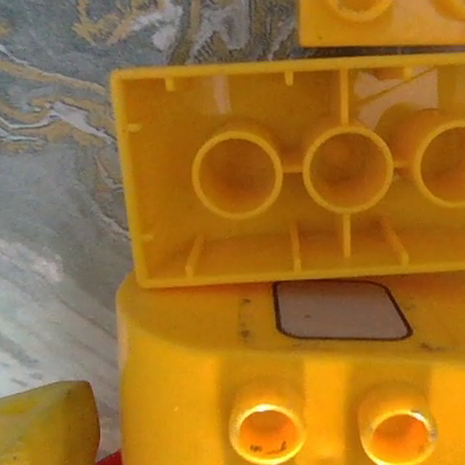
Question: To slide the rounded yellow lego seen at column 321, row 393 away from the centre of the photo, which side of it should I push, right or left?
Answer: left

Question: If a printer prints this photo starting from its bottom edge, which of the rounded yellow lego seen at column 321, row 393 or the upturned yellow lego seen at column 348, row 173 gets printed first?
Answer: the rounded yellow lego

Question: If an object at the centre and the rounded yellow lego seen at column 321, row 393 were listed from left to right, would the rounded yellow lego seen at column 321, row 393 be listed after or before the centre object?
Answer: after

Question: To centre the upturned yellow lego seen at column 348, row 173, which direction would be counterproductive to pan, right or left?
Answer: left

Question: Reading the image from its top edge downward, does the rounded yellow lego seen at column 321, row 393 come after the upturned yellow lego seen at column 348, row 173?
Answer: yes

